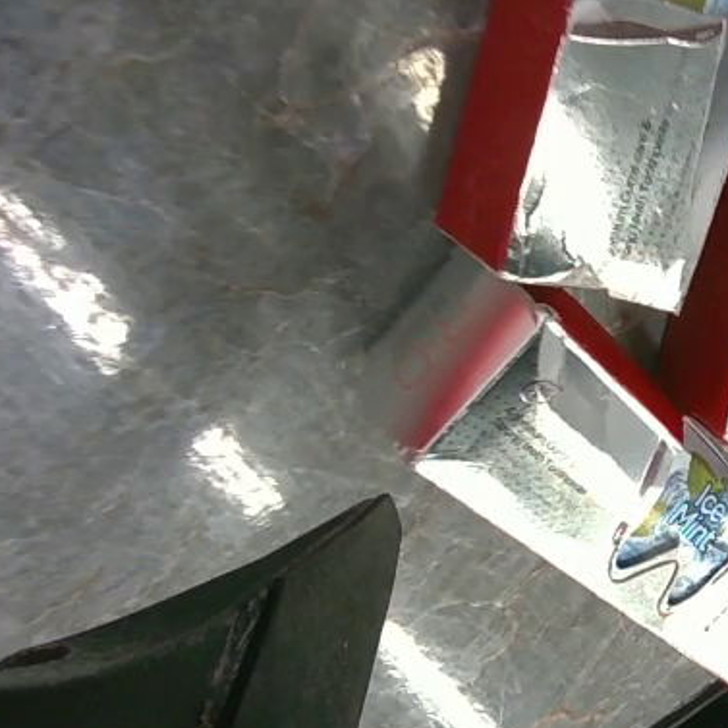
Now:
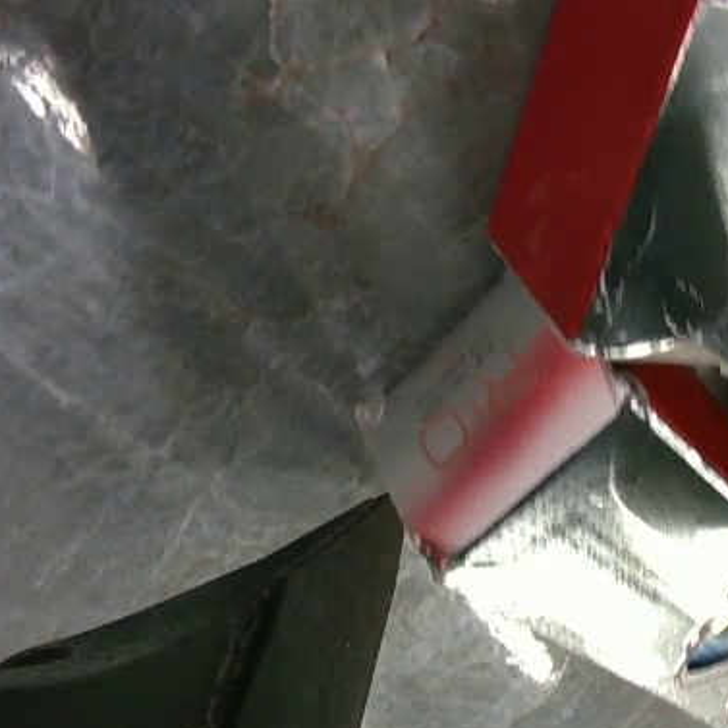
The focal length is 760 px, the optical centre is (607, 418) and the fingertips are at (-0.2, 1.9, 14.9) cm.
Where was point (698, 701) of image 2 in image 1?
[629, 598]
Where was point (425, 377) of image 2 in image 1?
[395, 333]
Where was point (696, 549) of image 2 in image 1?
[608, 448]
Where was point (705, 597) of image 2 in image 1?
[621, 495]
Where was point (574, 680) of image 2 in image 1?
[531, 626]
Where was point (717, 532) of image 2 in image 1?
[623, 433]
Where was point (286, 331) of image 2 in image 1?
[290, 302]
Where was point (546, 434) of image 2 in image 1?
[487, 353]
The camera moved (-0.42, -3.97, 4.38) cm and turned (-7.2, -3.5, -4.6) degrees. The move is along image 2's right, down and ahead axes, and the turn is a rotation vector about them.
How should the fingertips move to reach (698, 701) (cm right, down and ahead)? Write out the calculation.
Same point in image 1: (629, 598)
Lens distortion: small
Corrected for the turn = (629, 598) rotated by (7.2, 3.5, 4.6) degrees = (664, 503)
Shift in y = 503 - 701 = -198 px
Pixels from centre = 503 - 418 = 85 px
Depth = (focal length * move down - pixels from centre * move ahead) / shift = (760 * (-3.97) - 85 * 4.38) / (-198) = (-3017.2 - 372.3) / (-198) = -3389.5 / (-198) = 17.1 cm
Right of the camera = (x - centre x) * depth / focal length = (698 - 607) * 17.1 / 760 = 2.0 cm
Down from the camera = (y - centre y) * depth / focal length = (701 - 418) * 17.1 / 760 = 6.4 cm
Offset = (right, down, depth) - fingertips = (2.0, 6.4, 17.1) - (-0.2, 1.9, 14.9) = (2.2, 4.5, 2.2) cm
Between the fingers? no
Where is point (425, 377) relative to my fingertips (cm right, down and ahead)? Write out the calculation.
Same point in image 1: (395, 333)
Lens distortion: small
Corrected for the turn = (395, 333) rotated by (7.2, 3.5, 4.6) degrees = (451, 221)
Shift in y = 221 - 377 = -156 px
Pixels from centre = 221 - 418 = -197 px
Depth = (focal length * move down - pixels from centre * move ahead) / shift = (760 * (-3.97) - (-197) * 4.38) / (-156) = (-3017.2 - (-862.86)) / (-156) = -2154.34 / (-156) = 13.8 cm
Right of the camera = (x - centre x) * depth / focal length = (425 - 607) * 13.8 / 760 = -3.3 cm
Down from the camera = (y - centre y) * depth / focal length = (377 - 418) * 13.8 / 760 = -0.7 cm
Offset = (right, down, depth) - fingertips = (-3.3, -0.7, 13.8) - (-0.2, 1.9, 14.9) = (-3.1, -2.6, -1.1) cm
Between the fingers? no
